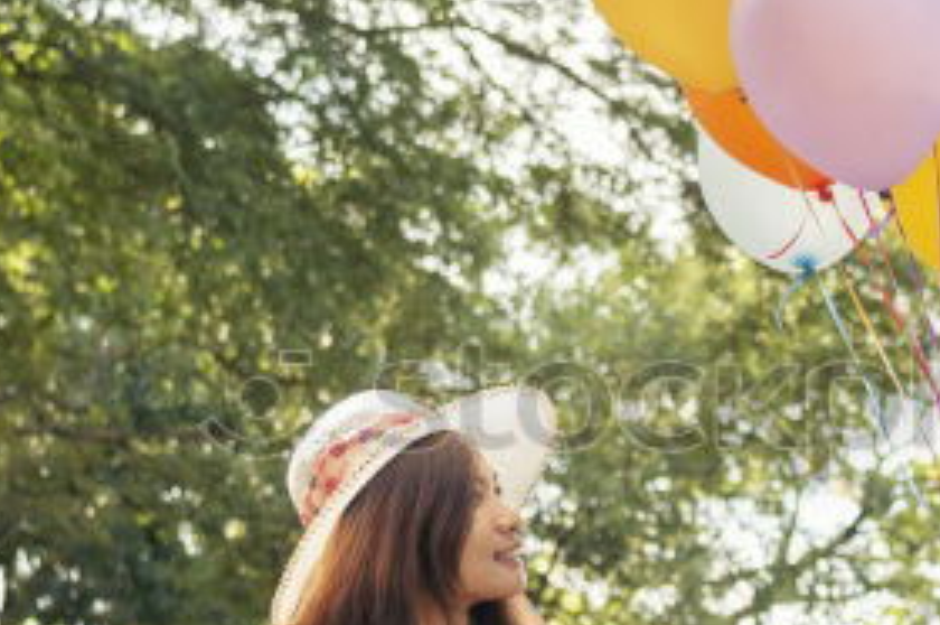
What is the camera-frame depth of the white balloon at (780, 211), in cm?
495.7
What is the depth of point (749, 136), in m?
4.723
